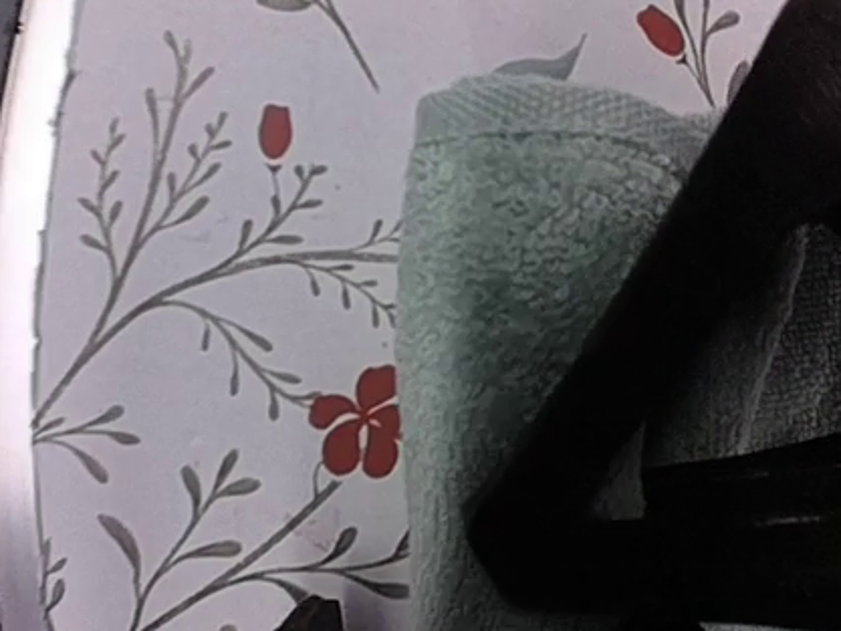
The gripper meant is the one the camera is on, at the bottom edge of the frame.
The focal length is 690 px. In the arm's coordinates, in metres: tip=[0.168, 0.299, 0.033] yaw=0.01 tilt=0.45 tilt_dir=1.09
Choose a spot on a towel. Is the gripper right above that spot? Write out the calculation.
Towel: at (541, 186)
Spot straight below the gripper: (484, 625)
Offset right in the picture ≈ 0.011 m
Offset up in the picture ≈ 0.064 m
Picture right, in the arm's axes = (cos(yaw), sin(yaw)) = (cos(0.01), sin(0.01)) = (1.000, 0.010)
Picture up, in the arm's axes = (-sin(yaw), cos(yaw)) = (-0.010, 1.000)
Move = offset right · picture right + offset up · picture up = 0.011 · (1.000, 0.010) + 0.064 · (-0.010, 1.000) = (0.010, 0.064) m
Target = tip + move = (0.168, 0.299) + (0.010, 0.064) = (0.178, 0.363) m
Length of the move = √(0.010² + 0.064²) = 0.065 m
Lined up (within 0.02 m)? 0.065 ≥ 0.02, so no
